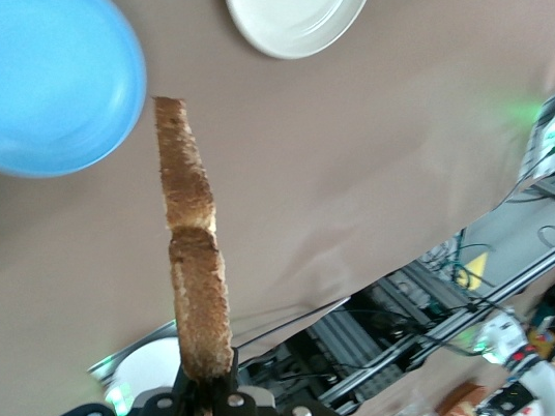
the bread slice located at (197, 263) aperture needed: 15 millimetres
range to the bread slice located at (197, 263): 130 millimetres
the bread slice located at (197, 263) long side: 114 millimetres
